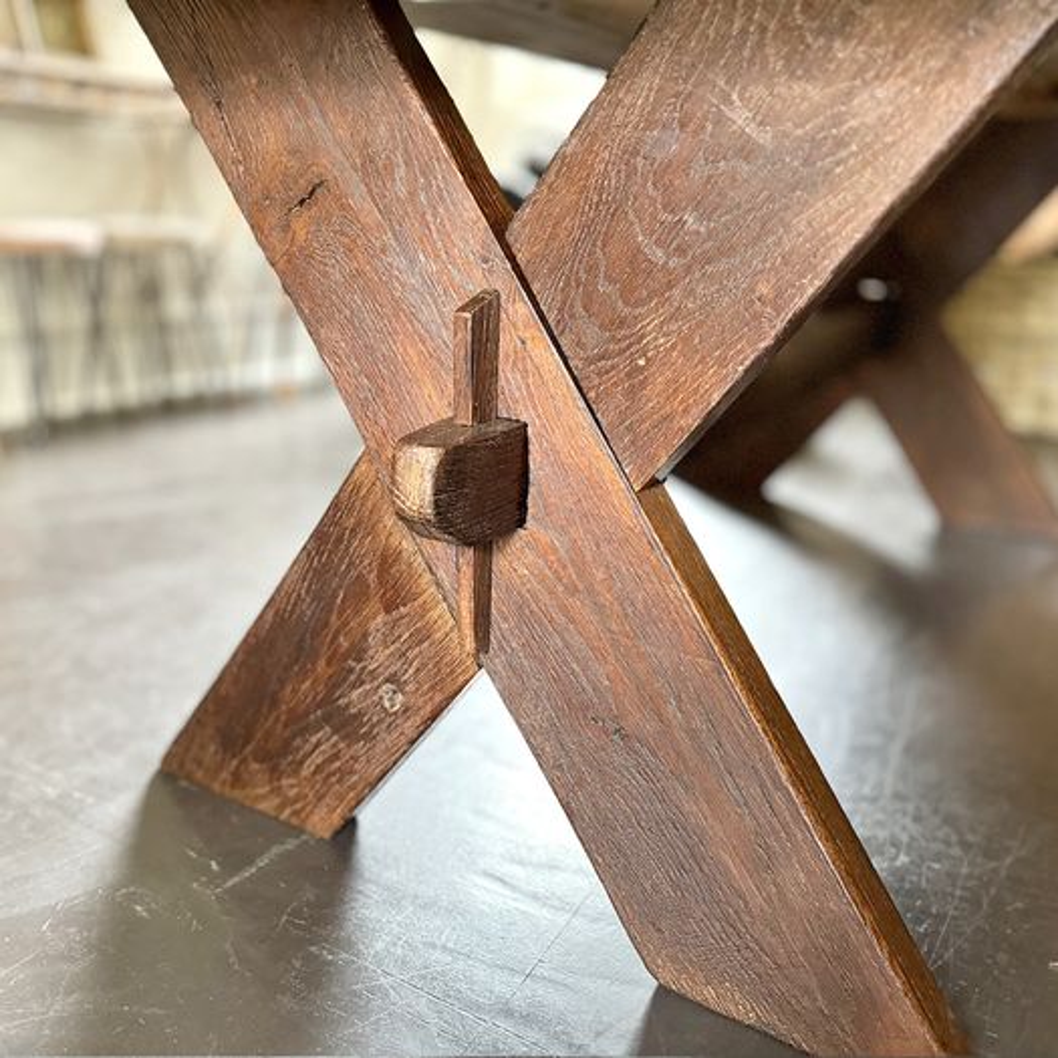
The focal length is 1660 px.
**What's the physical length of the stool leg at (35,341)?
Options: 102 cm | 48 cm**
48 cm

